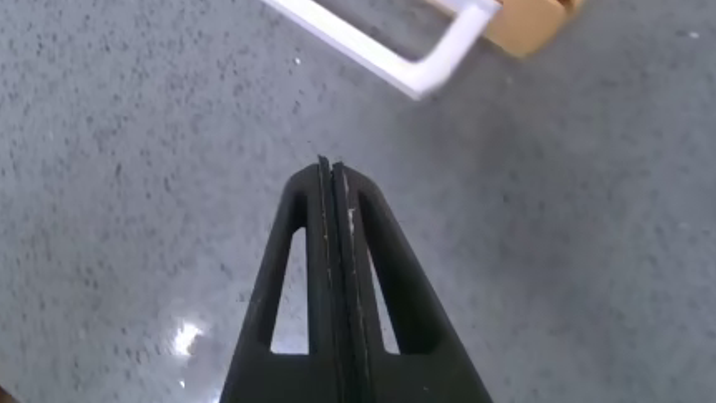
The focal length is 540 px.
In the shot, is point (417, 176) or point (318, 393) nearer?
point (318, 393)

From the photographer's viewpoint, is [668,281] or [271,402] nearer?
[271,402]

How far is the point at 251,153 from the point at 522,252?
0.167m

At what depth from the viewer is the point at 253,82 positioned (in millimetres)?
328

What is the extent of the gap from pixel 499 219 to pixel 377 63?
0.113 m

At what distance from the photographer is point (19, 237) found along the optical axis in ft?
1.052

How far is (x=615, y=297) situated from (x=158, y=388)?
268mm

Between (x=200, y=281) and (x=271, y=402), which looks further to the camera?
(x=200, y=281)

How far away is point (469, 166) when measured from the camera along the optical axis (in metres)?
0.323

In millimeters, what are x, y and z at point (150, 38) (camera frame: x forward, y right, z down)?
(331, -133, -104)

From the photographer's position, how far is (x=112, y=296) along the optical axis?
0.317 m

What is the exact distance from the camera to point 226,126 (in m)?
0.326

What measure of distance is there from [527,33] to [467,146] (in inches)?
2.67

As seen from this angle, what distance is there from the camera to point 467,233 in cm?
32.0

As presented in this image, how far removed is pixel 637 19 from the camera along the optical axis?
33.0 cm

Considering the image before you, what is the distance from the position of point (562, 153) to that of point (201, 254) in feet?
0.715

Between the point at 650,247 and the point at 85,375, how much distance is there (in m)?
0.338

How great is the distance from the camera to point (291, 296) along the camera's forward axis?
0.316 meters

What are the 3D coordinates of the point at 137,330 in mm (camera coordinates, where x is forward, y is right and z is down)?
(315, -135, 80)

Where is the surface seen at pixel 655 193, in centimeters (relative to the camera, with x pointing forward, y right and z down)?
(32.2, 16.3, -0.4)

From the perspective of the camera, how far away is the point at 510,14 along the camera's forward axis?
0.931 ft
